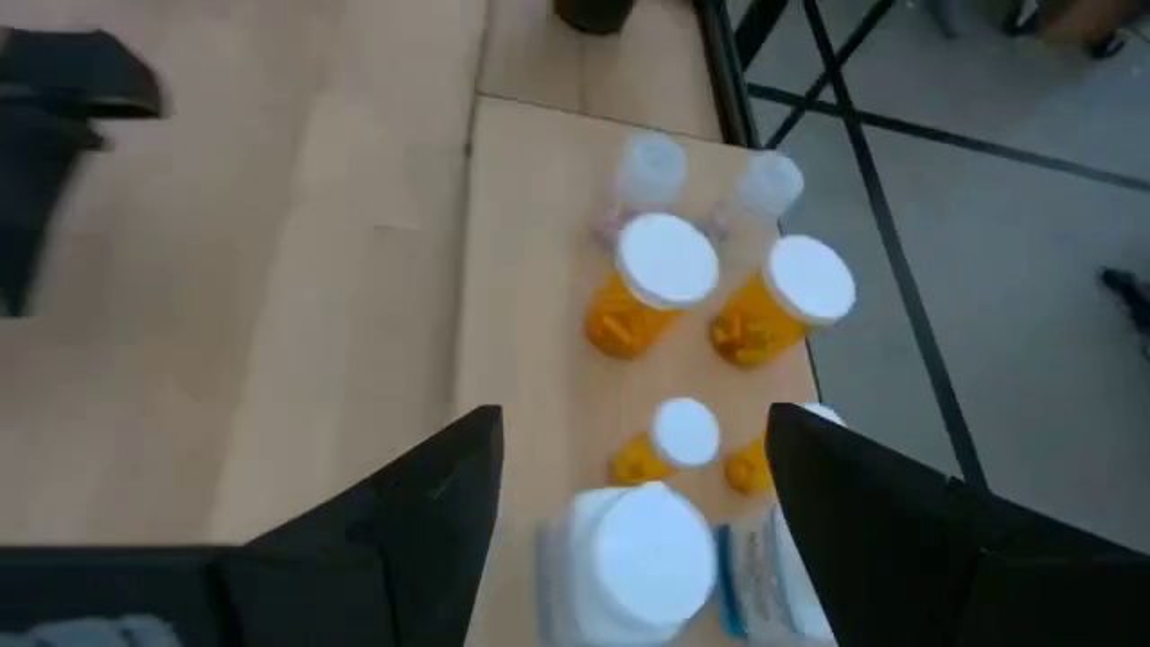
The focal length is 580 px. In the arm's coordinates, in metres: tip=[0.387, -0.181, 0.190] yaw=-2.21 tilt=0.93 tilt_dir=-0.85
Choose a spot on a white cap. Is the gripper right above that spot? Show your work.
White cap: at (633, 540)
Where the gripper would land: (483, 575)
Gap right in the image ≈ 0.026 m
Gap up in the image ≈ -0.007 m, after correcting for the viewing angle (in raw pixels, the point is above the landing spot)
Image right, in the arm's axes = (cos(yaw), sin(yaw)) = (cos(-2.21), sin(-2.21)) = (-0.597, -0.803)
Image up, in the arm's axes = (-sin(yaw), cos(yaw)) = (0.803, -0.597)
Move = gap right * image right + gap up * image up = 0.026 * (-0.597, -0.803) + (-0.007) * (0.803, -0.597) = (-0.021, -0.017) m
New position = tip + move = (0.387, -0.181) + (-0.021, -0.017) = (0.366, -0.198) m
Distance to move = sqrt((-0.021)^2 + (-0.017)^2) = 0.027 m
Lined up (within 0.02 m)? 0.027 >= 0.02, so no
